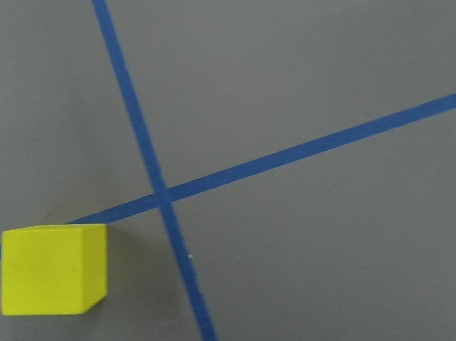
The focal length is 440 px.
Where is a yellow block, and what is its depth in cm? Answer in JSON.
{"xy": [53, 265], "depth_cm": 26.4}
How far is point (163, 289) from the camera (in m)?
0.32
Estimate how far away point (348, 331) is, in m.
0.31
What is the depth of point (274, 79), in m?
0.33
